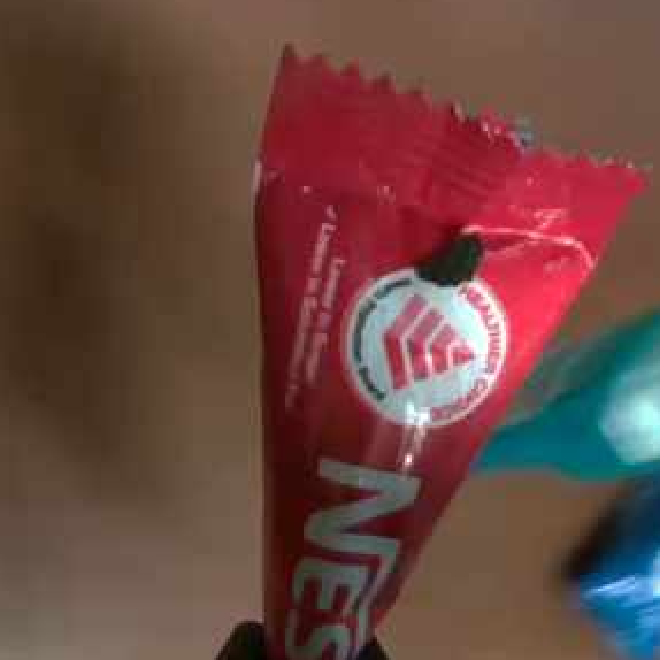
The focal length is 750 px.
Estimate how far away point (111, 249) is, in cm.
31.3
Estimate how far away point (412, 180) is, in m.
0.066
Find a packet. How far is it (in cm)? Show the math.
Location: (435, 228)
Edge pixels: (267, 659), (464, 115)
Span in pixels = sqrt((464 - 267)^2 + (659 - 115)^2) = 579 px
True span ≈ 5.6 cm
Distance from the camera = focal length * true span / span in pixels = 750 * 5.6 / 579 = 7.3 cm
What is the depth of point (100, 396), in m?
0.301
